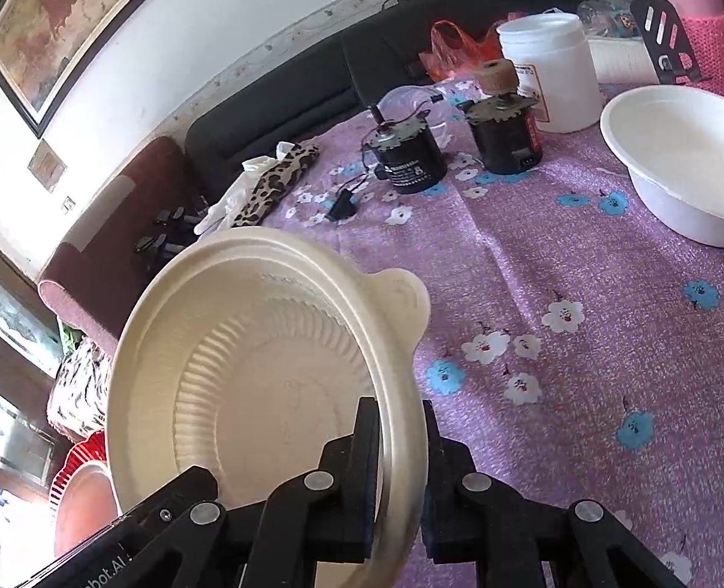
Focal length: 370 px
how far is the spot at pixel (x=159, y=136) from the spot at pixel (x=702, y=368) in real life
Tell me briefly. The distance is about 2101 mm.
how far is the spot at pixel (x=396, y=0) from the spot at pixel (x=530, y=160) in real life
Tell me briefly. The distance is about 1406 mm.
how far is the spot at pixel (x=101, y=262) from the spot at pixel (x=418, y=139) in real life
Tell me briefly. The distance is about 1273 mm.
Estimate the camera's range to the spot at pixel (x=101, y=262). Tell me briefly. Estimated at 1094 mm.
